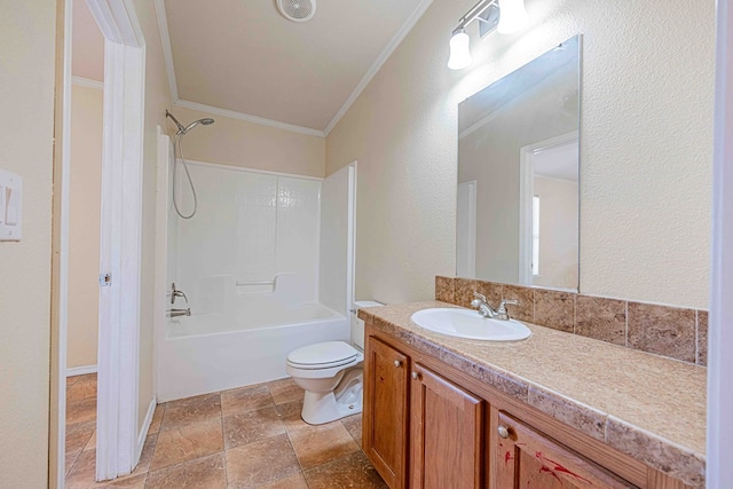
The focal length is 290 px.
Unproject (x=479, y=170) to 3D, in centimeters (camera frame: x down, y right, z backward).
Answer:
(-39, 58, -151)

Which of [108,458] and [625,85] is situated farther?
[108,458]

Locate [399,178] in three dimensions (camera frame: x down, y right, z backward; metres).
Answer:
(-0.47, 0.23, -2.08)

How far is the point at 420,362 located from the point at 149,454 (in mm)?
1576

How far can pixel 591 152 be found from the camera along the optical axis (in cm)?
104

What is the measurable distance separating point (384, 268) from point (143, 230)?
152 cm

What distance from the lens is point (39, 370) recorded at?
1.99 ft

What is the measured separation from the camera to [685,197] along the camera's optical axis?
0.83 m

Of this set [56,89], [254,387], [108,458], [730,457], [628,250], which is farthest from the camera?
[254,387]

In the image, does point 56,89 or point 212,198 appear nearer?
point 56,89

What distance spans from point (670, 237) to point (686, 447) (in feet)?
2.15

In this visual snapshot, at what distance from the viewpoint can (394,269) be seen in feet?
7.00

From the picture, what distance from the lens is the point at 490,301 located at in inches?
54.8

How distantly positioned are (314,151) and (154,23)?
1.81 m

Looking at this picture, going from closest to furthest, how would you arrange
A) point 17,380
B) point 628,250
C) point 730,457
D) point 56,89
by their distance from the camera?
point 730,457 < point 17,380 < point 56,89 < point 628,250

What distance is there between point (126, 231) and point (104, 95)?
615 mm

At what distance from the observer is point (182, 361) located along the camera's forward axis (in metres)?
2.10

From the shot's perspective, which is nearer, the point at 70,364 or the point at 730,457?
the point at 730,457

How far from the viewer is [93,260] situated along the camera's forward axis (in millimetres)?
2408

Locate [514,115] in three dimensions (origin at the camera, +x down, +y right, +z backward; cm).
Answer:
(-59, 68, -134)

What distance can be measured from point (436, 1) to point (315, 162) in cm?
200

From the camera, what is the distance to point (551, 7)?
1.17 meters

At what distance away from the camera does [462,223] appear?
159cm
